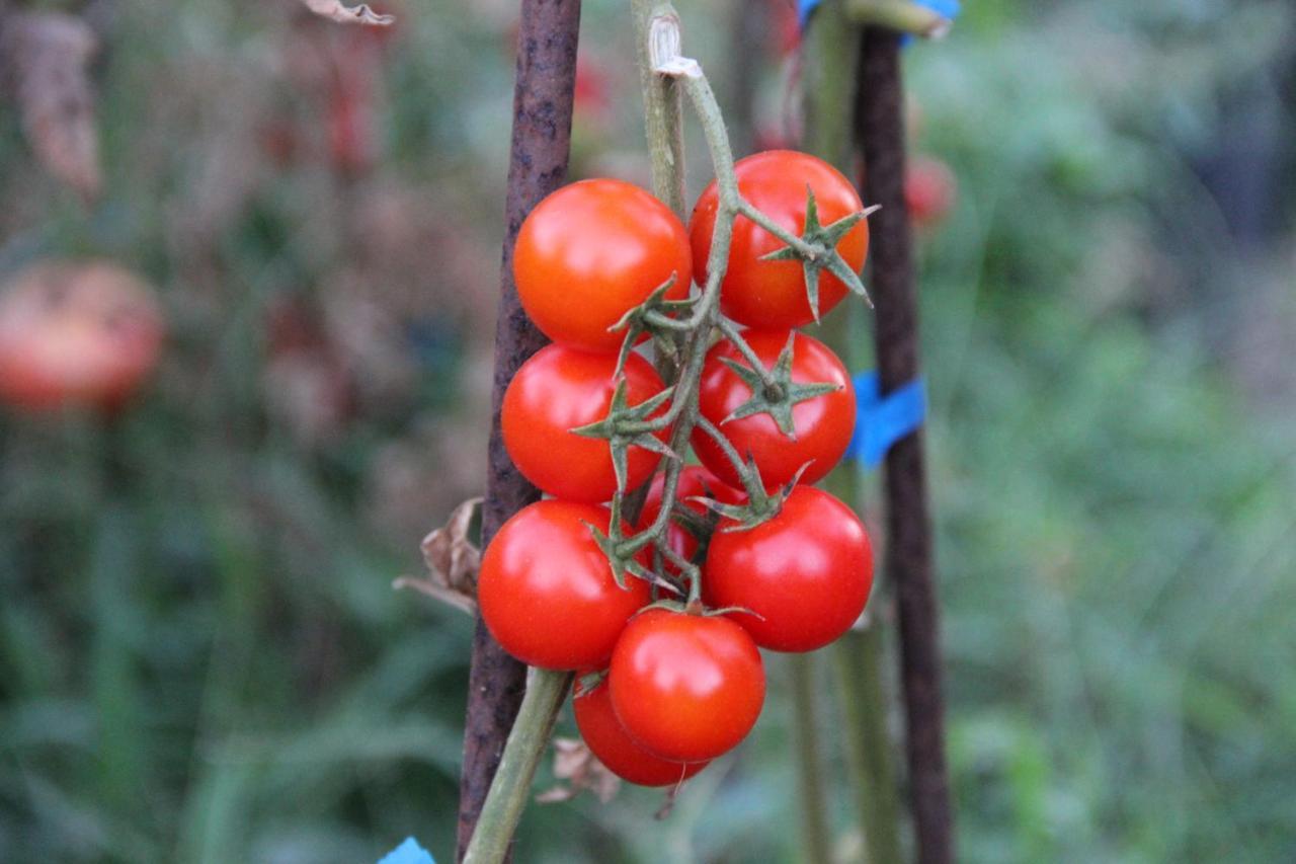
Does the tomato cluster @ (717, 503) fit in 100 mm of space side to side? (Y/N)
Y.
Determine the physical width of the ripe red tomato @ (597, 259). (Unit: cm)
Roughly 3.1 cm.
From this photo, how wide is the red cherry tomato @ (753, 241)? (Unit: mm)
Roughly 33 mm.
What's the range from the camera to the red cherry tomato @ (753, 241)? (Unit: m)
Roughly 0.336 m.
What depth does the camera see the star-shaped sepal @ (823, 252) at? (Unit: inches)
Roughly 12.8 in.
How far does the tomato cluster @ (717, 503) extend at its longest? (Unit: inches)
Roughly 4.3 in.
